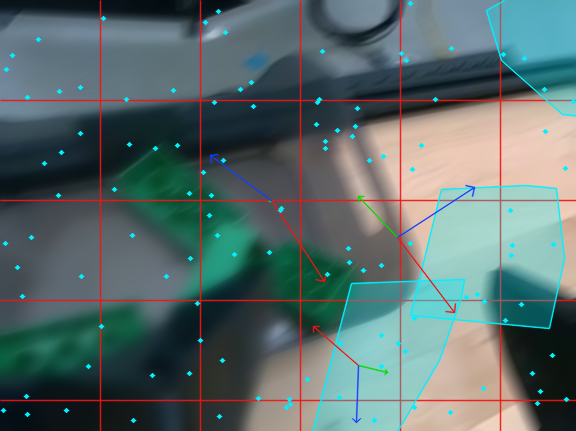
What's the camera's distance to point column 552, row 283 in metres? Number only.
0.285

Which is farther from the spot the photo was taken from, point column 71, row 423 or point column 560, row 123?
point column 560, row 123

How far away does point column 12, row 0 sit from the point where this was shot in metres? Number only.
1.269

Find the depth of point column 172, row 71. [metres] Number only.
1.318

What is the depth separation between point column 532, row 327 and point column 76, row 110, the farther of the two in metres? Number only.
1.145

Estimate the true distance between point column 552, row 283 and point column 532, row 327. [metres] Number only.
0.248

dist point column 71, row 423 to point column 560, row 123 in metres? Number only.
0.406

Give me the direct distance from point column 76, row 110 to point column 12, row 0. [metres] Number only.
0.352

